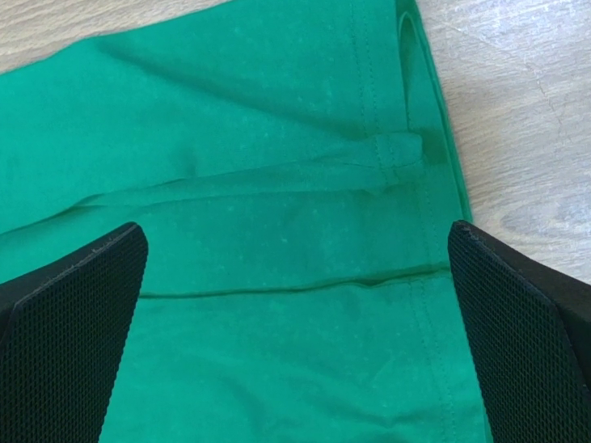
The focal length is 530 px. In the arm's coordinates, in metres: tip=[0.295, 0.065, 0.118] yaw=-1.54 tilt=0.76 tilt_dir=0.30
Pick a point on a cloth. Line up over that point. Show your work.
Cloth: at (234, 126)
Spot straight below the gripper: (360, 176)
Gap right in the picture ≈ -0.063 m
Gap up in the picture ≈ 0.024 m
Picture right, in the arm's axes = (cos(yaw), sin(yaw)) = (cos(-1.54), sin(-1.54)) = (0.031, -1.000)
Picture up, in the arm's axes = (-sin(yaw), cos(yaw)) = (1.000, 0.031)
Move = gap right × picture right + gap up × picture up = -0.063 × (0.031, -1.000) + 0.024 × (1.000, 0.031) = (0.022, 0.064) m
New position = tip + move = (0.295, 0.065) + (0.022, 0.064) = (0.317, 0.129) m
Distance to move = √(0.022² + 0.064²) = 0.068 m
Already lined up (within 0.02 m)? 0.068 ≥ 0.02, so no
